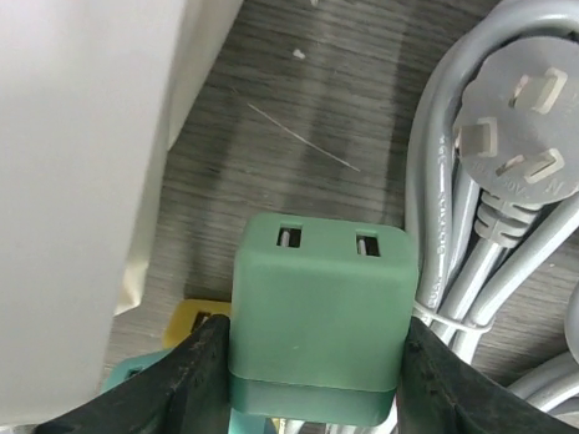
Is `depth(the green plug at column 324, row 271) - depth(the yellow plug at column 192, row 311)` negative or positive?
Negative.

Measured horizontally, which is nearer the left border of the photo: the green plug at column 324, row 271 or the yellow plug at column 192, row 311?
The yellow plug.

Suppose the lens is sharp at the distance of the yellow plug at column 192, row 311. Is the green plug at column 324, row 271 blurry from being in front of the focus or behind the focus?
In front of the focus.

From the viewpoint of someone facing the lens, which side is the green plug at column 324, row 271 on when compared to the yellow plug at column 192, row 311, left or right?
Left.

